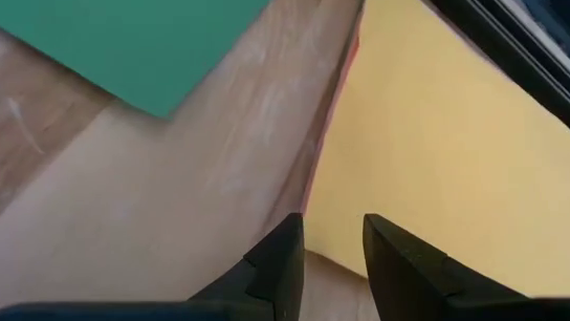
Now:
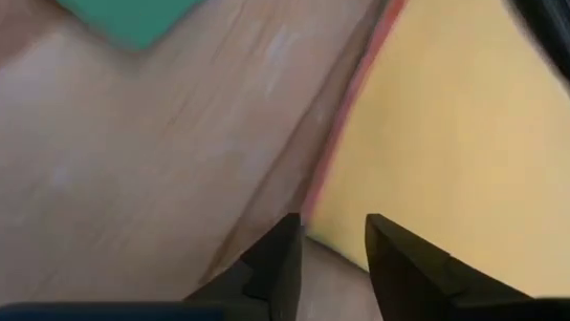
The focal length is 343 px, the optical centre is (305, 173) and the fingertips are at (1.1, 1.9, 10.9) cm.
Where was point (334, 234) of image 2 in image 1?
[330, 246]
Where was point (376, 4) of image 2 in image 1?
[341, 53]
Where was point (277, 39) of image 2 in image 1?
[268, 94]
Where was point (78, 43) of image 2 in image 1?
[121, 119]
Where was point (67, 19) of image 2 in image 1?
[113, 102]
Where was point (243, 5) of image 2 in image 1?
[238, 73]
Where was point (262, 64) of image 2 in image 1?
[259, 115]
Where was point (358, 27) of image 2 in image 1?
[333, 74]
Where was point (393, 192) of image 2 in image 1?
[379, 204]
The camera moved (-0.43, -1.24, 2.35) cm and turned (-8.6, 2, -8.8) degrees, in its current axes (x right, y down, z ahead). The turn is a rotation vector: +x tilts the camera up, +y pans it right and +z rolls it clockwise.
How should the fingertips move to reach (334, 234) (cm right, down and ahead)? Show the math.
Same point in image 1: (330, 246)
Lens distortion: small
Without the rotation = (330, 246) rotated by (8.6, -2, 8.8) degrees = (310, 196)
Shift in y = 196 - 234 = -38 px
Pixels from centre = 196 - 173 = 23 px
Depth = (focal length · move down - pixels from centre · move ahead) / shift = (343 · (-1.24) - 23 · 2.35) / (-38) = (-425.32 - 54.05) / (-38) = -479.37 / (-38) = 12.6 cm
Right of the camera = (x - centre x) · depth / focal length = (334 - 305) · 12.6 / 343 = 1.1 cm
Down from the camera = (y - centre y) · depth / focal length = (234 - 173) · 12.6 / 343 = 2.2 cm
From the fingertips = (right, down, depth) - fingertips = (1.1, 2.2, 12.6) - (1.1, 1.9, 10.9) = (0.0, 0.3, 1.7) cm
Between the fingers? maybe
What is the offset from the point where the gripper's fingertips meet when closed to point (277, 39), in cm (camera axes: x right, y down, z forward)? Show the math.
Same point in image 1: (268, 94)
Lens distortion: small
Without the rotation = (268, 94) rotated by (8.6, -2, 8.8) degrees = (271, 31)
Shift in y = 31 - 39 = -8 px, too small to triangulate
Estimated depth ≈ 12.9 cm
Right of the camera = (x - centre x) · depth / focal length = (277 - 305) · 12.9 / 343 = -1.1 cm
Down from the camera = (y - centre y) · depth / focal length = (39 - 173) · 12.9 / 343 = -5.0 cm
From the fingertips = (right, down, depth) - fingertips = (-1.1, -5.0, 12.9) - (1.1, 1.9, 10.9) = (-2.2, -6.9, 2.0) cm
Between the fingers? no
